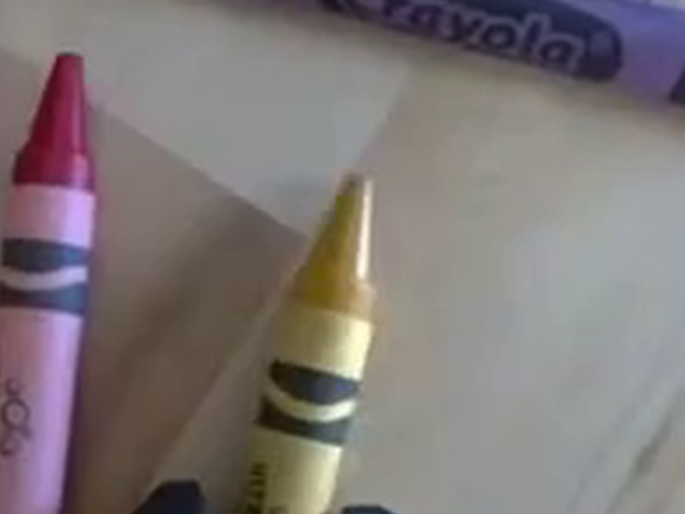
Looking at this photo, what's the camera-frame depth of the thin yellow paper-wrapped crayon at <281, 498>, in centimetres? 10.2 centimetres
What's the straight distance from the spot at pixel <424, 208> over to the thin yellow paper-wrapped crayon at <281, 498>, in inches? 1.2 inches
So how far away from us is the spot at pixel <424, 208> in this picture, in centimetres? 11.3 centimetres
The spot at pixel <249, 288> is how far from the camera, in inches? 4.3 inches
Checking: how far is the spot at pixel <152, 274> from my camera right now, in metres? 0.109 metres
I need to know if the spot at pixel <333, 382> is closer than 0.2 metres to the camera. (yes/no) yes
